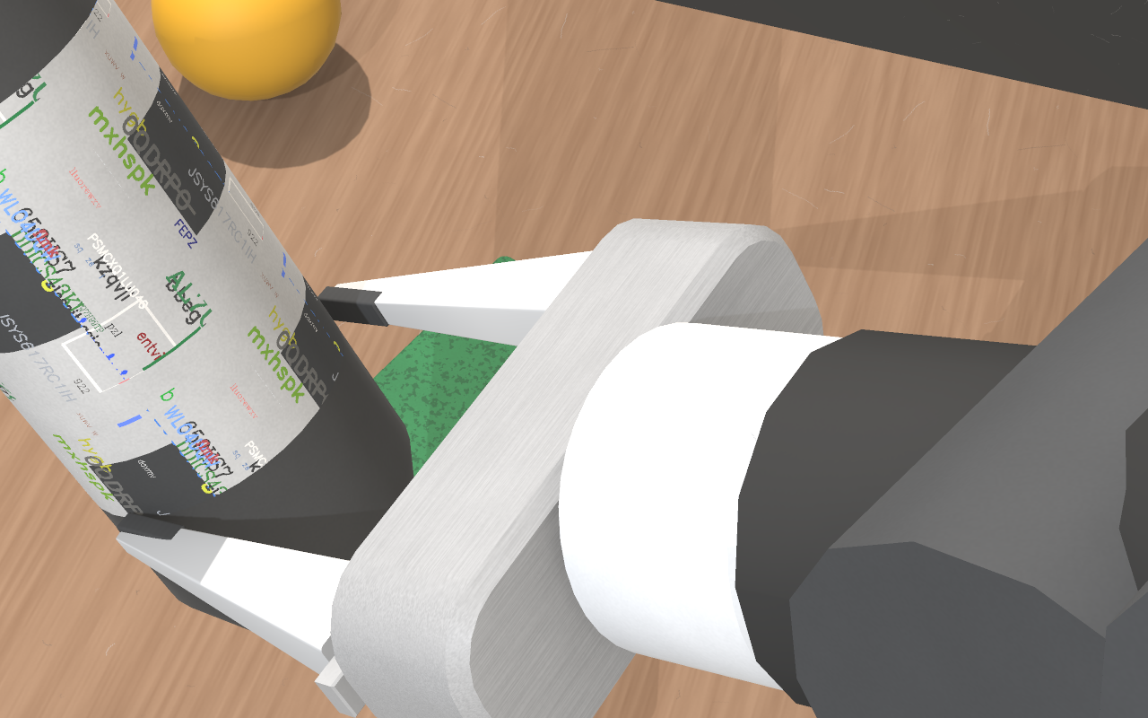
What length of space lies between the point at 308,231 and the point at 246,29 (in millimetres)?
86

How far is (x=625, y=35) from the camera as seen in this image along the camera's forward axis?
2.910 feet

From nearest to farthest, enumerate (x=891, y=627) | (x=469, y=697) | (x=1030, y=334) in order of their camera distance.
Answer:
(x=891, y=627), (x=469, y=697), (x=1030, y=334)

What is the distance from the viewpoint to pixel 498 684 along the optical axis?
1.217ft

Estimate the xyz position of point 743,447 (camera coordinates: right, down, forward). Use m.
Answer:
(0.030, 0.016, 0.348)

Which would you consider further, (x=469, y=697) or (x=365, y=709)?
(x=365, y=709)

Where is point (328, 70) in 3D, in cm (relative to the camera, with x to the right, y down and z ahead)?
(-10.9, -12.8, 86.9)

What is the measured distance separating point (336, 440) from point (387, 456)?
20 millimetres

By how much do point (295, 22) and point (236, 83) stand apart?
0.119 ft

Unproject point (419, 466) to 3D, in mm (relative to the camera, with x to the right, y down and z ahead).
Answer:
(-55, 38, 693)

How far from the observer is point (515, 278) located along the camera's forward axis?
47.3 cm

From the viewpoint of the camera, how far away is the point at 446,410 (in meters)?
0.709

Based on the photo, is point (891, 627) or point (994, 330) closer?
point (891, 627)

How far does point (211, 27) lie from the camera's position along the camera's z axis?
80.3 centimetres

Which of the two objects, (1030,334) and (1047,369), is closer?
(1047,369)

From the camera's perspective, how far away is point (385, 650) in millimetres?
376

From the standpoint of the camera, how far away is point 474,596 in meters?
0.367

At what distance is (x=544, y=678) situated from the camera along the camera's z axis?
14.98 inches

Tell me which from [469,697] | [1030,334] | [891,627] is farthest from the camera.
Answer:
[1030,334]

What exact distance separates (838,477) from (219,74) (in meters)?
0.539

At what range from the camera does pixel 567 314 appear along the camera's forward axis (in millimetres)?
419

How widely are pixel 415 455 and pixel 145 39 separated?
0.946 feet

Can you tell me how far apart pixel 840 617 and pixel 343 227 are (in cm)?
52.9
